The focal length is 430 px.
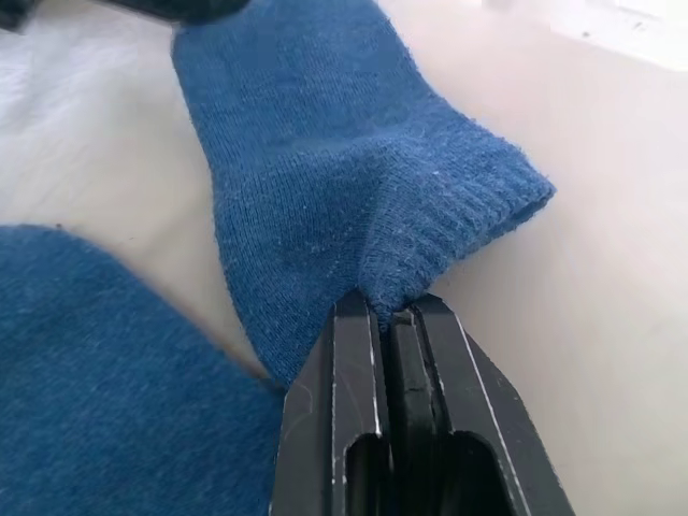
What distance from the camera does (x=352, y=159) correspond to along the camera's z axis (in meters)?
0.11

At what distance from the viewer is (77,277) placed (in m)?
0.10

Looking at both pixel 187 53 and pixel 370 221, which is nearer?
pixel 370 221

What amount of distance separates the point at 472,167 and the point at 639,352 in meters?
0.06

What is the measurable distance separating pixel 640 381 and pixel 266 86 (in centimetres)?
12.7

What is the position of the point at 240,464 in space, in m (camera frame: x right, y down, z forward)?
(-0.019, 0.039, 0.080)

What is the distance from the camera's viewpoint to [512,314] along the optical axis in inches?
3.88

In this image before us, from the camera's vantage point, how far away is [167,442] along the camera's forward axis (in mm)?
82

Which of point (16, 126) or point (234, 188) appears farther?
point (16, 126)

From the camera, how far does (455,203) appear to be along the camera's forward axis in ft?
0.30

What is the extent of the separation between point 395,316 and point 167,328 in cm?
5.3

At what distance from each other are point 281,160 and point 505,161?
5.7 cm

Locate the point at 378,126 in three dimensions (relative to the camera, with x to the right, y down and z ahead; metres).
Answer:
(0.012, -0.038, 0.122)

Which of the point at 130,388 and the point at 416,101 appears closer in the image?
the point at 130,388

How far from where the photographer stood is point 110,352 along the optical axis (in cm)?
9.3

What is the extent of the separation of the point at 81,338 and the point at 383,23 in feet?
0.44

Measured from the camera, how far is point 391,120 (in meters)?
0.12

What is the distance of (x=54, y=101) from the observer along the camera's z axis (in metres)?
0.15

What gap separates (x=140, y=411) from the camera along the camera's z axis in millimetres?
85

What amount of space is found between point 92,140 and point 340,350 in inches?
4.90

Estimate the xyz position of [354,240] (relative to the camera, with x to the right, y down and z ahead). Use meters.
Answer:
(0.004, -0.004, 0.100)
